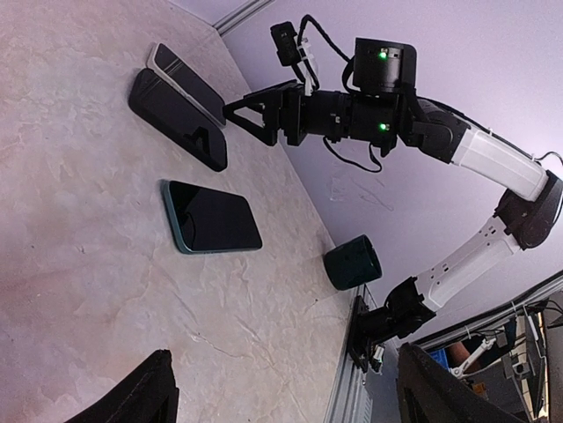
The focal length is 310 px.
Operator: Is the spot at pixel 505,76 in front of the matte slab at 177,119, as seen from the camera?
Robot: nope
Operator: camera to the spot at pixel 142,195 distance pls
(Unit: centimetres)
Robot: 24.8 centimetres
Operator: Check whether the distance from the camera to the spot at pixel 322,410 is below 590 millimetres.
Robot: yep
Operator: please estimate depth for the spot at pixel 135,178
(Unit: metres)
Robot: 0.248 metres
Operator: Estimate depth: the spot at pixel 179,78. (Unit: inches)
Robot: 14.5 inches
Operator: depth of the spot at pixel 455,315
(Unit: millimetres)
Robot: 719 millimetres
